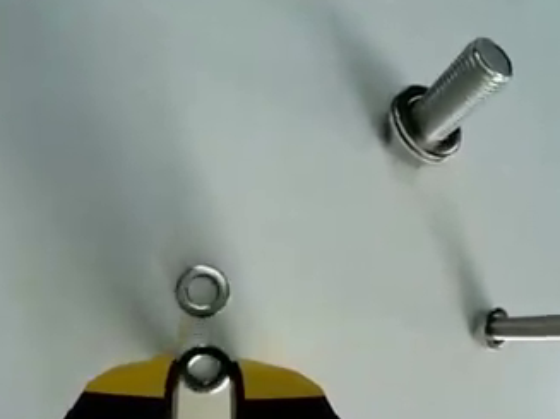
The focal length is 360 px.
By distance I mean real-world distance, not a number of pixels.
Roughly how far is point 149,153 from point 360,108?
0.099 m

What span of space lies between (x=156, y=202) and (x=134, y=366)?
6.7cm

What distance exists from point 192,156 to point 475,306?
14.8 centimetres

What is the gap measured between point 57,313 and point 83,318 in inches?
0.44

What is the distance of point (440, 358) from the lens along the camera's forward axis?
0.143 meters

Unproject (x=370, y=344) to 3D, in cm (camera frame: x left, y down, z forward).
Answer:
(-3.9, 5.4, 13.9)

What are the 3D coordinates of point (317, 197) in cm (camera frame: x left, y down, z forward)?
(-1.6, -0.5, 15.0)

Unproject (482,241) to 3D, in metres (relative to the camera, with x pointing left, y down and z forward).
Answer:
(-0.103, 0.016, 0.162)

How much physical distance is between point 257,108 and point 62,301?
11.5 cm

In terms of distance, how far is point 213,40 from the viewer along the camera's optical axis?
0.530ft

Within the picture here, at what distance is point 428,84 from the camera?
181mm

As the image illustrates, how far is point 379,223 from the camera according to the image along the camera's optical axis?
6.00 inches

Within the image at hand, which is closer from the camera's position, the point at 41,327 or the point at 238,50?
the point at 41,327

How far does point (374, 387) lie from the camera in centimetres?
13.5

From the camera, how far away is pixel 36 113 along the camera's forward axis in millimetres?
135

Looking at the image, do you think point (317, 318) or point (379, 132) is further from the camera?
point (379, 132)

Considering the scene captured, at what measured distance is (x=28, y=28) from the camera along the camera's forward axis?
5.75 inches

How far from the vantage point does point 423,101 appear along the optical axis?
13.7 centimetres

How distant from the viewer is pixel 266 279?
137 mm

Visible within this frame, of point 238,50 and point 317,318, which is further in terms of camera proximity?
point 238,50

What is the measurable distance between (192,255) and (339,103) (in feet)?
0.315
